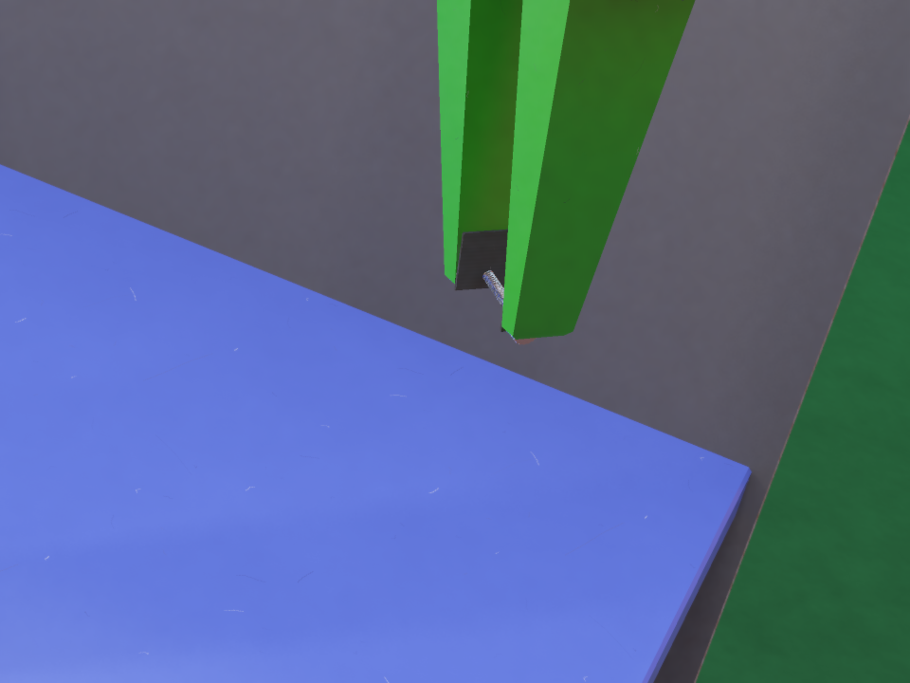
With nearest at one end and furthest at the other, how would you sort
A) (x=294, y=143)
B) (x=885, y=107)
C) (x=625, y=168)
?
(x=625, y=168)
(x=885, y=107)
(x=294, y=143)

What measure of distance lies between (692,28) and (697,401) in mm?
188

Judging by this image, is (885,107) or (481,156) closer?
(481,156)

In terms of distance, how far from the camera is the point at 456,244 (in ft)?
2.373

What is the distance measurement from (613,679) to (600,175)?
583mm

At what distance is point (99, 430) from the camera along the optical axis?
1.296 metres

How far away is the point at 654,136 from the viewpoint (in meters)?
1.361

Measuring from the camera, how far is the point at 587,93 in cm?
66.8

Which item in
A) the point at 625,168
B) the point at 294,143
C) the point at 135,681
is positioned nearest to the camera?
the point at 625,168

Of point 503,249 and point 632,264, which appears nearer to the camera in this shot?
point 503,249

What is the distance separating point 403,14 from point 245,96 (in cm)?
9.6

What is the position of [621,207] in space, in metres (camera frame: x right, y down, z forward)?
(0.078, -0.063, 1.381)

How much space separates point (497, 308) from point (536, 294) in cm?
72.6

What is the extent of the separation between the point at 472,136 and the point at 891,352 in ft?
9.425

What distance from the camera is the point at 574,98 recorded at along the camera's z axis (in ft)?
2.190

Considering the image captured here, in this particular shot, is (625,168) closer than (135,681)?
Yes

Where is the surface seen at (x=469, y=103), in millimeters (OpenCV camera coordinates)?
(4, -57, 707)

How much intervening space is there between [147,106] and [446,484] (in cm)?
25.6

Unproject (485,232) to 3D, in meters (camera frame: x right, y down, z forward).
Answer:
(0.008, -0.027, 0.724)

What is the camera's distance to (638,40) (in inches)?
26.20

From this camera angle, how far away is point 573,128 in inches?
26.48

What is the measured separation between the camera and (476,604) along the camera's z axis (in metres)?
1.258

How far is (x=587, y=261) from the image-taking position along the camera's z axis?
0.699m
